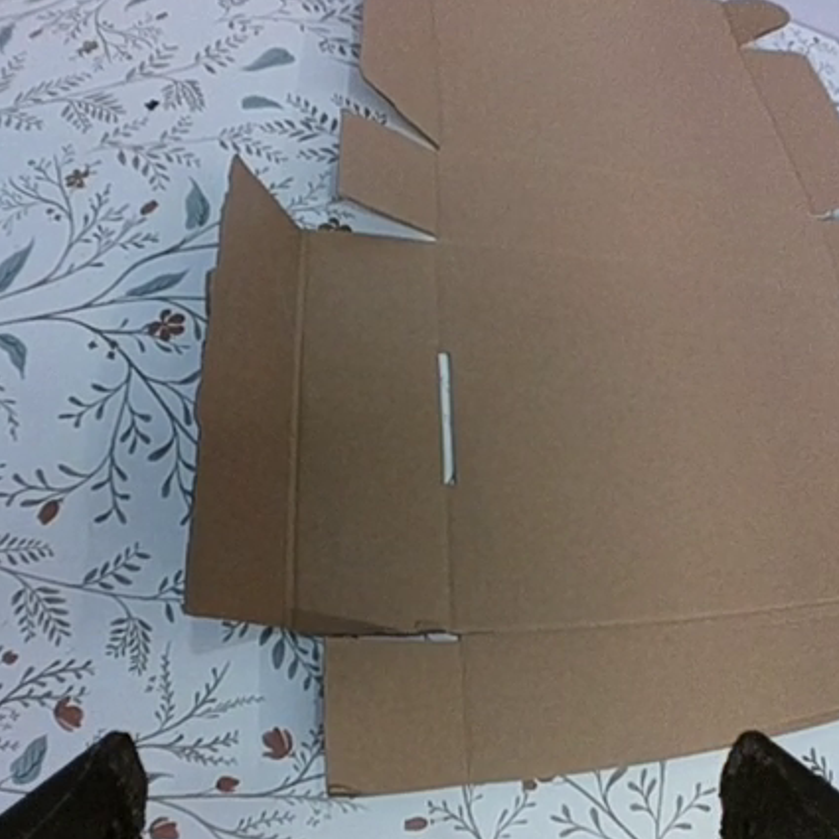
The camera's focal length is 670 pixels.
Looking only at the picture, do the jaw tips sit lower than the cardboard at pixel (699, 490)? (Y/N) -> Y.
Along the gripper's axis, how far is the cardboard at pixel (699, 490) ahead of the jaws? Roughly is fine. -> Approximately 0.19 meters.
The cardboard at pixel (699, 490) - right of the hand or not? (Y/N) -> Y.
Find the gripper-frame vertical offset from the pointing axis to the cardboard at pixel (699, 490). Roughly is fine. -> Down: 0.06 meters.
